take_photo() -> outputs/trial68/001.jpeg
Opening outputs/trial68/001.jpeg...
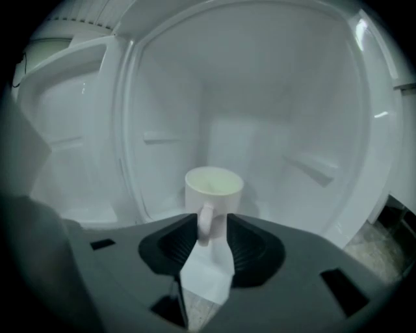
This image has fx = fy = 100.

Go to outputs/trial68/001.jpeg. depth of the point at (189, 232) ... 83 mm
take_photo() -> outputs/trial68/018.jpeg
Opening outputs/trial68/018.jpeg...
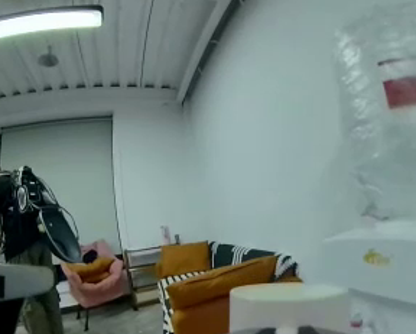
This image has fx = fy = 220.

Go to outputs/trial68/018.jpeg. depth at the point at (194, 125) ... 3179 mm
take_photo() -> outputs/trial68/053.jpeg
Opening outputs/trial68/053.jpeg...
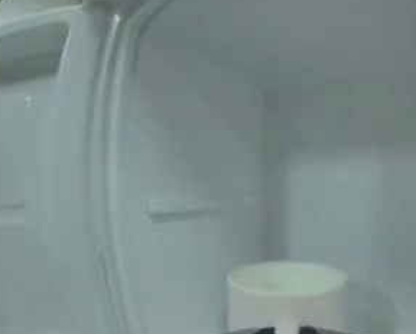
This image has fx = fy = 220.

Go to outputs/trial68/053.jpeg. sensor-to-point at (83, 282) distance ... 174 mm
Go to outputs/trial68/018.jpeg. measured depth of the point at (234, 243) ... 1864 mm
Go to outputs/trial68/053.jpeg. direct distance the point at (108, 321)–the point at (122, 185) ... 120 mm
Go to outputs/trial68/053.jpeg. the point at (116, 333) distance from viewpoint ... 167 mm
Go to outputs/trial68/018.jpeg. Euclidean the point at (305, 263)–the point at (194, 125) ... 2548 mm
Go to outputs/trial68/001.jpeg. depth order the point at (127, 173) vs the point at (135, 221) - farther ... the point at (135, 221)
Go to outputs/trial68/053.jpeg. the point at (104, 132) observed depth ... 177 mm
